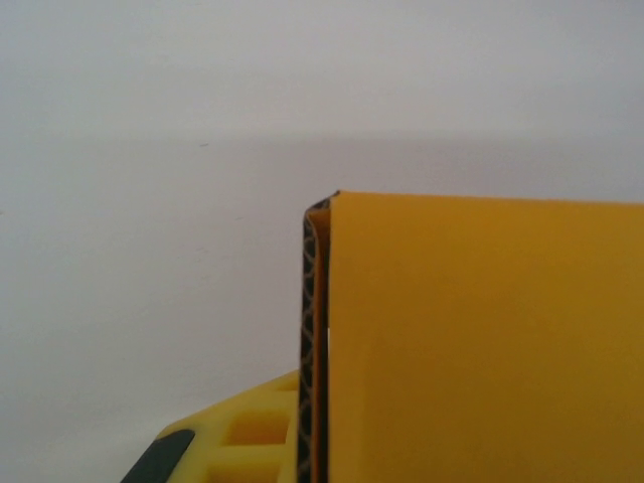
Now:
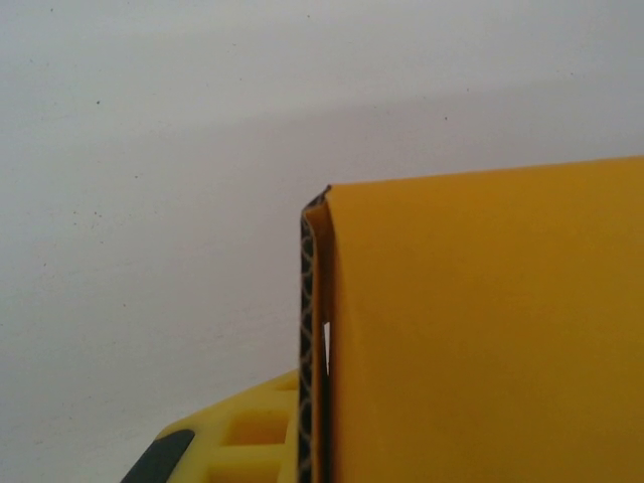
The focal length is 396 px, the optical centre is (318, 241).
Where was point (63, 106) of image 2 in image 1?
[169, 147]
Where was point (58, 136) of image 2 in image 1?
[164, 175]
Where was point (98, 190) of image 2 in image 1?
[199, 231]
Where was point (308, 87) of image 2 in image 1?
[387, 158]
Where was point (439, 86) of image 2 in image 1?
[496, 171]
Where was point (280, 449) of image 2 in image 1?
on the gripper
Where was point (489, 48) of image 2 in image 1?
[535, 143]
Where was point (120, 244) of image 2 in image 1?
[220, 285]
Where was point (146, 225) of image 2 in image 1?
[244, 270]
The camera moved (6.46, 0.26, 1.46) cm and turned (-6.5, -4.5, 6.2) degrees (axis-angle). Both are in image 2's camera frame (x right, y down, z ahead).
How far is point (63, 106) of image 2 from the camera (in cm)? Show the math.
Same point in image 1: (169, 147)
Lens distortion: small
Corrected for the turn = (169, 147) rotated by (6.5, 4.5, -6.2) degrees = (188, 117)
Shift in x = 188 - 63 = 125 px
Pixels from centre = 188 - 318 = -130 px
Depth = (focal length * move right - pixels from centre * move ahead) / shift = (396 * 6.46 - (-130) * 1.46) / 125 = (2558.16 - (-189.8)) / 125 = 2747.96 / 125 = 22.0 cm
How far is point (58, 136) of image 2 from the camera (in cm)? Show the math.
Same point in image 1: (164, 175)
Lens distortion: small
Corrected for the turn = (164, 175) rotated by (6.5, 4.5, -6.2) degrees = (187, 146)
Shift in x = 187 - 58 = 129 px
Pixels from centre = 187 - 318 = -131 px
Depth = (focal length * move right - pixels from centre * move ahead) / shift = (396 * 6.46 - (-131) * 1.46) / 129 = (2558.16 - (-191.26)) / 129 = 2749.42 / 129 = 21.3 cm
